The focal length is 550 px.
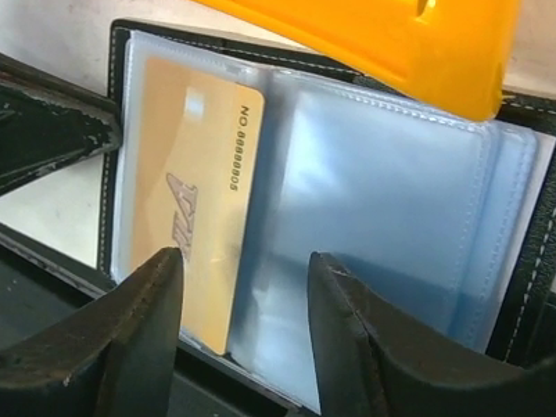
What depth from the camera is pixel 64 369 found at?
6.7 centimetres

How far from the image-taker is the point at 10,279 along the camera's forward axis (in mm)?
285

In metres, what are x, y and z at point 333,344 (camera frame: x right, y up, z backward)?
(0.011, -0.026, -0.107)

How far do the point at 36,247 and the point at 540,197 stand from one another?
0.755ft

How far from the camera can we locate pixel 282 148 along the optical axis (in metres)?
0.16

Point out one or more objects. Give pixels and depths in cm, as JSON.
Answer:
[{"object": "gold card", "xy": [196, 193], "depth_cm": 17.5}]

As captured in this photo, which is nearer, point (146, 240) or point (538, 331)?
point (538, 331)

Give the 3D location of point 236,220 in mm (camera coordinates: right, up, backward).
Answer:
(-13, -4, -166)

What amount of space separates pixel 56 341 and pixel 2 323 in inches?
9.86

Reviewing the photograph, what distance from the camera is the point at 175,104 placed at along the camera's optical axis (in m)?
0.17

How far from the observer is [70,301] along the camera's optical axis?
0.26 m

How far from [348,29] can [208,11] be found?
80 millimetres

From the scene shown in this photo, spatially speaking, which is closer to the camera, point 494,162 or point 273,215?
point 494,162

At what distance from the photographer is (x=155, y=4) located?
0.596 ft

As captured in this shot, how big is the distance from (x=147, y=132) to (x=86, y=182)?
0.06 metres

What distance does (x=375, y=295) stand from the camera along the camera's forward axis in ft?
0.35

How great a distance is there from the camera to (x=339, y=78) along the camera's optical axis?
0.15m

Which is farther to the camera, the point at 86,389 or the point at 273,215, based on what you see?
the point at 273,215
